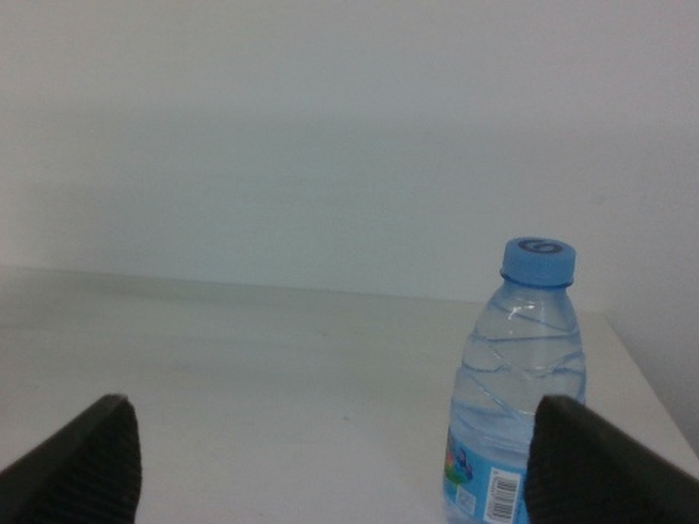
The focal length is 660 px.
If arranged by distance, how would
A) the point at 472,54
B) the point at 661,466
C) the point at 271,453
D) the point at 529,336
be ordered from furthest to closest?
the point at 472,54 > the point at 271,453 > the point at 529,336 > the point at 661,466

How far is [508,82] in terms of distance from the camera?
0.587m

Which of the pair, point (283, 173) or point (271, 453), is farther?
point (283, 173)

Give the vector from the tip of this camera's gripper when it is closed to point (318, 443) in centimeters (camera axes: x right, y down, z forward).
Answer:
(-1.9, 8.7, 31.2)

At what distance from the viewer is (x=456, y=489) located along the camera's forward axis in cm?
34.9

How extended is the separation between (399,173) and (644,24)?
23.4 centimetres

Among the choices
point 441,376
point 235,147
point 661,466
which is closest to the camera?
point 661,466

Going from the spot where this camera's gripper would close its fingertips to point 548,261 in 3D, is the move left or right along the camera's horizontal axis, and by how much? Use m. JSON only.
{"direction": "right", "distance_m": 0.092}

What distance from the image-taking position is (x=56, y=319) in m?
0.564

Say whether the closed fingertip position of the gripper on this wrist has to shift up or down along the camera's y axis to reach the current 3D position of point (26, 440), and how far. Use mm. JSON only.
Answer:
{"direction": "down", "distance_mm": 82}

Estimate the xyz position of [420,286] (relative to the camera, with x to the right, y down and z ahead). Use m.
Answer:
(0.070, 0.024, 0.664)

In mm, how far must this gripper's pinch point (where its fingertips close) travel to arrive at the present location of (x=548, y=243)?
230

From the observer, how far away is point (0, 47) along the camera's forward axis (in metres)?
0.602

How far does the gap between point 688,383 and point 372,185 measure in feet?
1.219

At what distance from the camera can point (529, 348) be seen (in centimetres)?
31.5

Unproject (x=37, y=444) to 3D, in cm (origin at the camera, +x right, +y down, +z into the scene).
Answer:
(-19.7, 11.5, 40.6)

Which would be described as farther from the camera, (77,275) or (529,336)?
(77,275)

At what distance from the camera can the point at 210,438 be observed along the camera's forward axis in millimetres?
426

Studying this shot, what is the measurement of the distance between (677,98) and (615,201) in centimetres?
9.9

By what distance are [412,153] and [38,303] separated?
0.371 meters

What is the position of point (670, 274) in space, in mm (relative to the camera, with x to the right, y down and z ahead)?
(299, 12, 641)

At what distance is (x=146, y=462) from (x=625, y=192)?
470 millimetres

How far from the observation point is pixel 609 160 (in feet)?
1.989

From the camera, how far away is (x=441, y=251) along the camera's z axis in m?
0.648

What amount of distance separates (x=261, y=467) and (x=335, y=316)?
228 millimetres

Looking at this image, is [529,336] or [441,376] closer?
[529,336]

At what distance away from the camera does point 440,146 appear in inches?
24.04
